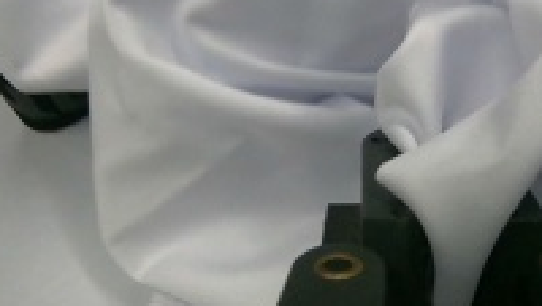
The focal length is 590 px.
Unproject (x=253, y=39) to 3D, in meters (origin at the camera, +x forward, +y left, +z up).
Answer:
(0.118, 0.003, 0.022)

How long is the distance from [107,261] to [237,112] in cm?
6.5

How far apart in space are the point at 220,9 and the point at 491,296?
0.230 ft

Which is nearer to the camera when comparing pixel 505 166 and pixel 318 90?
pixel 505 166

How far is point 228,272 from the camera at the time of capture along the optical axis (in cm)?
11.7

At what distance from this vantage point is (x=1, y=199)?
0.547 feet

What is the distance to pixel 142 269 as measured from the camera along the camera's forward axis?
121 mm

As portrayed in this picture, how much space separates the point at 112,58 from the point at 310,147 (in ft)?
0.126

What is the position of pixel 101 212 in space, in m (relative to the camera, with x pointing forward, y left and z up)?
(0.123, 0.032, -0.012)

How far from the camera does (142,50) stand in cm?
10.5

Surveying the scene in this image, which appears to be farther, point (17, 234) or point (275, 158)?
point (17, 234)

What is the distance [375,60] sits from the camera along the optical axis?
122 millimetres

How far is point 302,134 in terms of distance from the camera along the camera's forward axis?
11.0 cm

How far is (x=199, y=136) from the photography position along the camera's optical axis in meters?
0.110

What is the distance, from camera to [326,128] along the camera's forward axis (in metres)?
0.110

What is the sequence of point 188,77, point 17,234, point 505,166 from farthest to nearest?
1. point 17,234
2. point 188,77
3. point 505,166

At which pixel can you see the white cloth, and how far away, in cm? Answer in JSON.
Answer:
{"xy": [345, 58], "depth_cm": 12.2}
